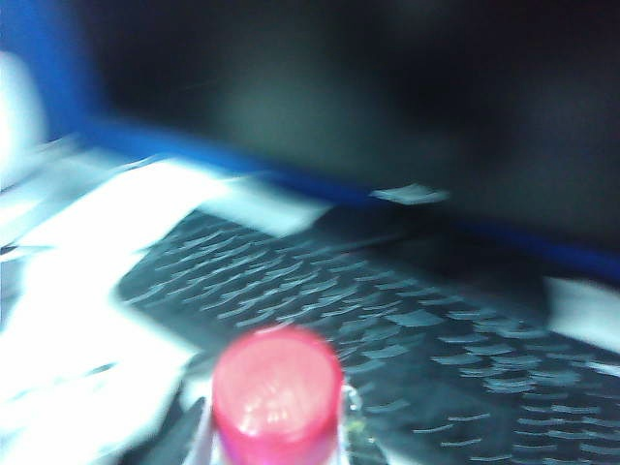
The remaining forward travel before the fingers are even with the keyboard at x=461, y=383 is 155 millimeters.
Along the tool axis, the red cap sits beyond the tool tip by 6 millimeters.
The keyboard lies to the gripper's right.
